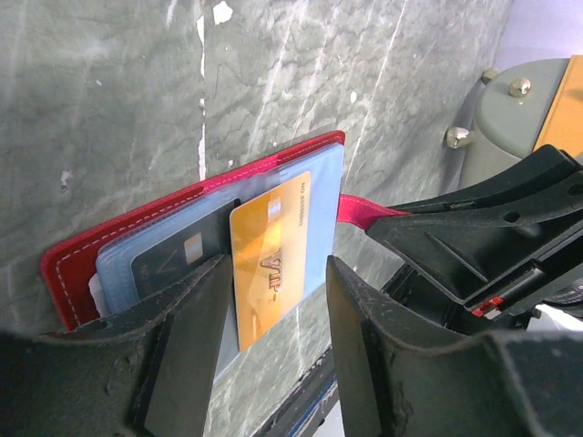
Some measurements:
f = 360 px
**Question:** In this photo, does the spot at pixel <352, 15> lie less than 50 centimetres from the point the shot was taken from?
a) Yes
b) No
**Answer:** a) Yes

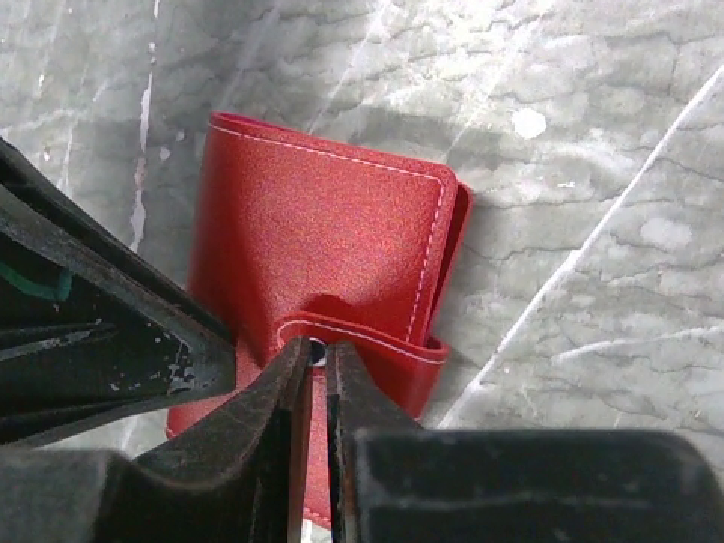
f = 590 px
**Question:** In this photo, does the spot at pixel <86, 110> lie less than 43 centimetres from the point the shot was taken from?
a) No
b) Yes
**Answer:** b) Yes

